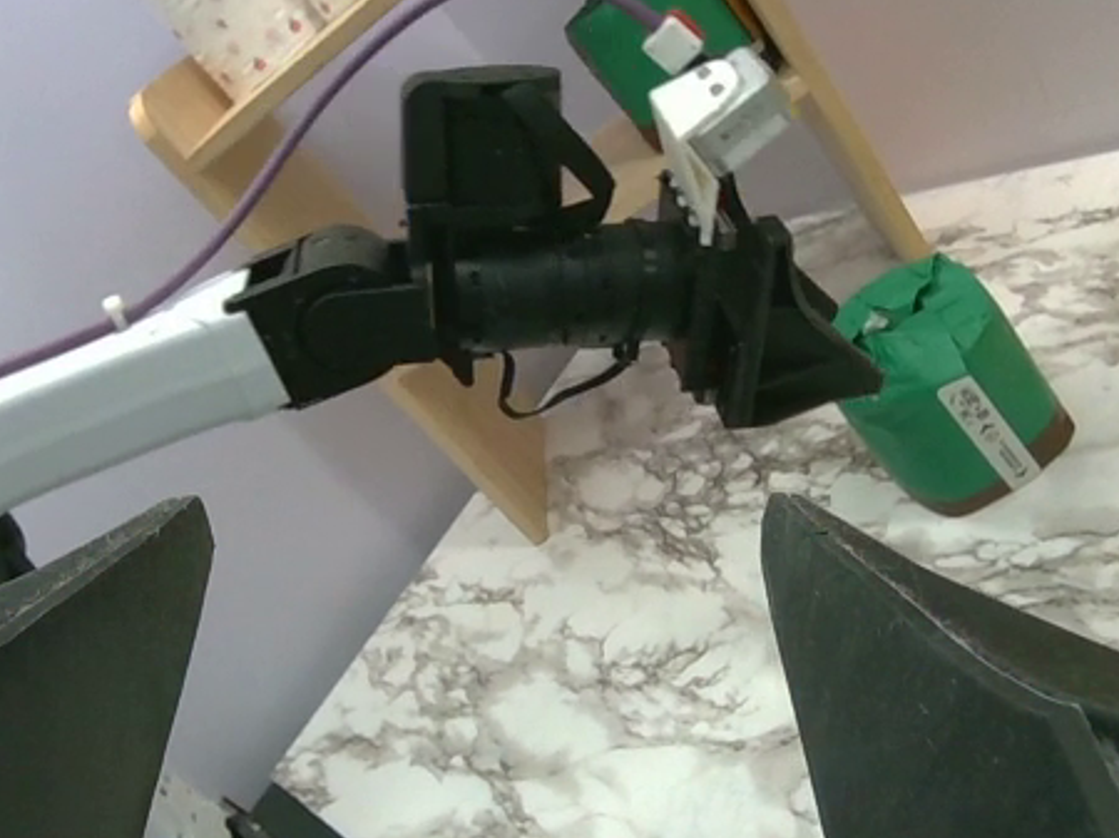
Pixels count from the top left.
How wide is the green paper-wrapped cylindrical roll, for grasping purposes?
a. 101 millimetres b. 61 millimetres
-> a
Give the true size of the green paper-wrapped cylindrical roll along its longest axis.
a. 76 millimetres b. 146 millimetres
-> b
